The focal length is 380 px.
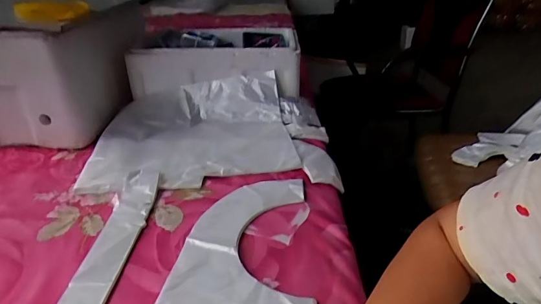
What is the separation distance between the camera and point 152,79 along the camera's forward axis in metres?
0.882

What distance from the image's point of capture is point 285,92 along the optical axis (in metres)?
0.962

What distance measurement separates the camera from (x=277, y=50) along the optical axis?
86.1 cm

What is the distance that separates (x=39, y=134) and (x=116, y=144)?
0.153 meters

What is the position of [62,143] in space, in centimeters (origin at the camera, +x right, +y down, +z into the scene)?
(-41.0, -1.7, 75.8)

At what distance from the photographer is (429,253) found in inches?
14.20

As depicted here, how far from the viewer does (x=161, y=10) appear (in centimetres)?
221.4

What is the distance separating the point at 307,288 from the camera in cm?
47.0

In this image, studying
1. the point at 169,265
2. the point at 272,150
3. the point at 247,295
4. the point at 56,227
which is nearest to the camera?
the point at 247,295

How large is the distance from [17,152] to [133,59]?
295 millimetres

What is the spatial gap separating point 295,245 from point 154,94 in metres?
0.515

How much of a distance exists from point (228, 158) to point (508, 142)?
0.827 m

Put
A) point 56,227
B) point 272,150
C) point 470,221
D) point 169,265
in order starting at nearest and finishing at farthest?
point 470,221
point 169,265
point 56,227
point 272,150

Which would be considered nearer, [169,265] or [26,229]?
[169,265]

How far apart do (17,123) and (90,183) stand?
0.234m

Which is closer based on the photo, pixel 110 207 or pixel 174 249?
pixel 174 249

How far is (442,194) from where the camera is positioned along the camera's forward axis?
97.4 cm

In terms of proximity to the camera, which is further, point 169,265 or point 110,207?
point 110,207

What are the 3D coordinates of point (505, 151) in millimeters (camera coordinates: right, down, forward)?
(639, -1, 1045)

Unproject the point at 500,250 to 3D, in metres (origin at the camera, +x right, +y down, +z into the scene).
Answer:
(0.184, 0.079, 0.308)

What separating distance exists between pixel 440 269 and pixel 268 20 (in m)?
2.061

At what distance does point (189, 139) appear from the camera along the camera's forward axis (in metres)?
0.765

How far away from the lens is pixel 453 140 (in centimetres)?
113.1
